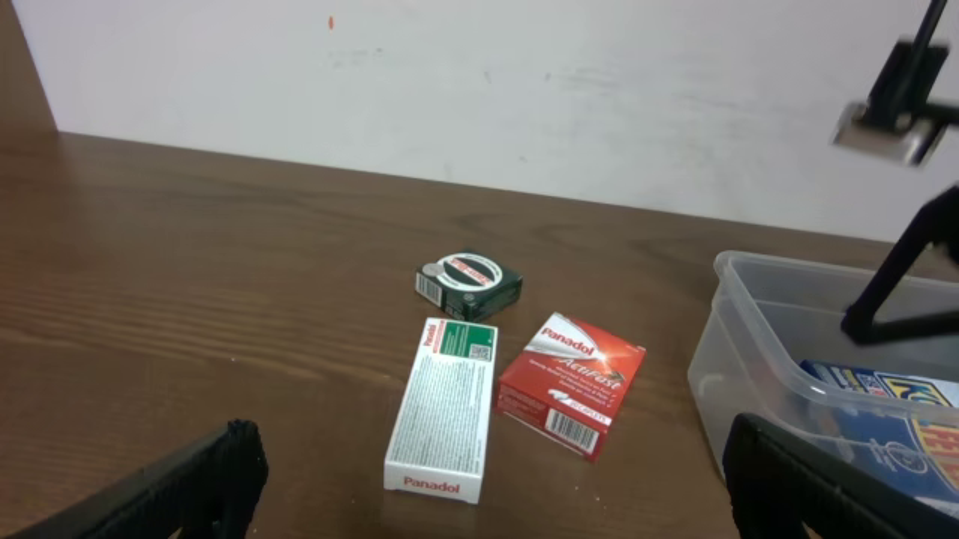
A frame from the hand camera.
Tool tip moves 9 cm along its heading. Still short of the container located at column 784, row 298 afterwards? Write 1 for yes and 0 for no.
1

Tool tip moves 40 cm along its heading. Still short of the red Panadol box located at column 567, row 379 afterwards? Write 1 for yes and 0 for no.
0

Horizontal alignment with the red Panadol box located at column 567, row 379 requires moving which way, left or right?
Right.

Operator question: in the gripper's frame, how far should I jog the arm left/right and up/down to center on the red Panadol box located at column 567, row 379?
Right by 5.2 cm and down by 12.0 cm.

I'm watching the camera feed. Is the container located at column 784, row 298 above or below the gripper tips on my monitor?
Above.

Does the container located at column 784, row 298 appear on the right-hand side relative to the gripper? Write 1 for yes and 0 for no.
1

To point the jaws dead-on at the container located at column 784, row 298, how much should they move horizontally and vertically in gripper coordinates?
Right by 20.5 cm and down by 8.9 cm.

